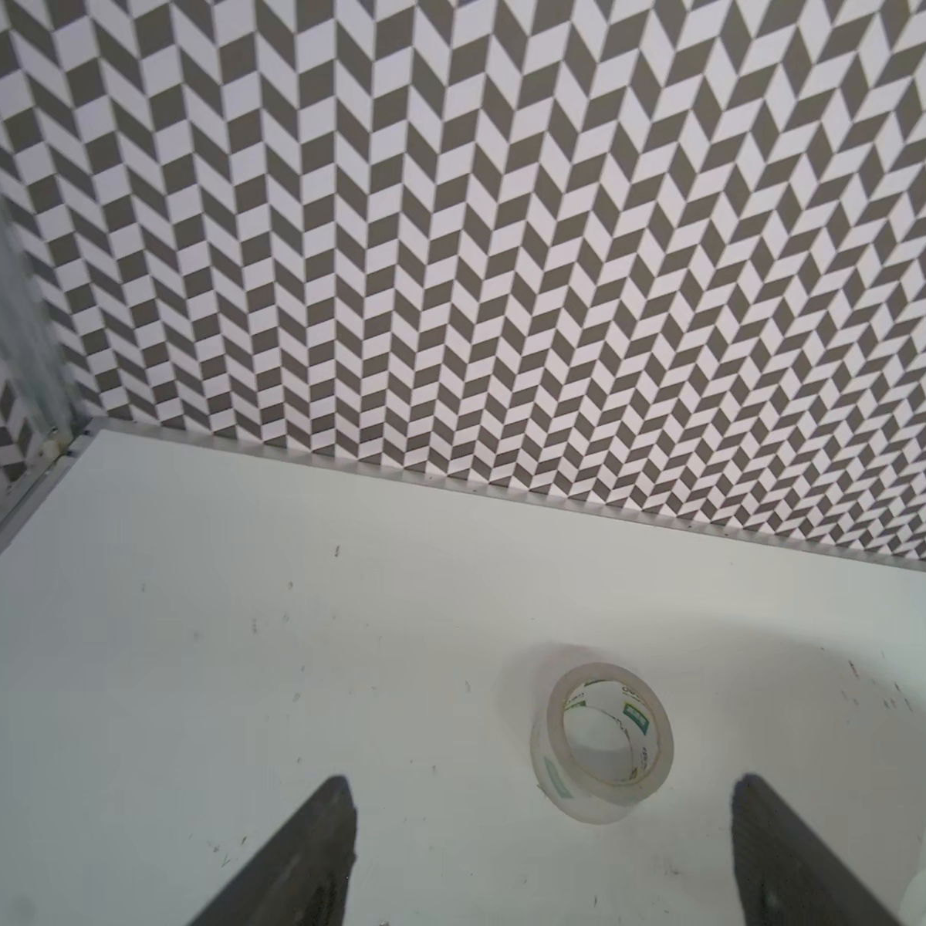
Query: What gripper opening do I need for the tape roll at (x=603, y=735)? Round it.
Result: 11 centimeters
